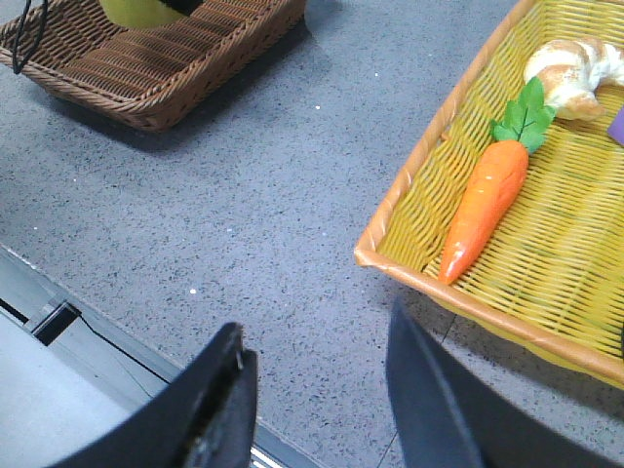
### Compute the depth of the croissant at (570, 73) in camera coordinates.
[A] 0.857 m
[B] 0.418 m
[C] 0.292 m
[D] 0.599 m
[B]

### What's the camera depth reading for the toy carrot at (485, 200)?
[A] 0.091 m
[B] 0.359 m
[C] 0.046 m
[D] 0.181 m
[B]

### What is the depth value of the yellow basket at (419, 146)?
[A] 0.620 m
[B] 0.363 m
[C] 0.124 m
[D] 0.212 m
[B]

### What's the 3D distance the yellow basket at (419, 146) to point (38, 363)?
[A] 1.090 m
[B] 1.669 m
[A]

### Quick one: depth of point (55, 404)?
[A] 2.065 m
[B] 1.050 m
[B]

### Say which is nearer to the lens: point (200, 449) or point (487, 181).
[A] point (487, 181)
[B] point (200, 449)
[B]

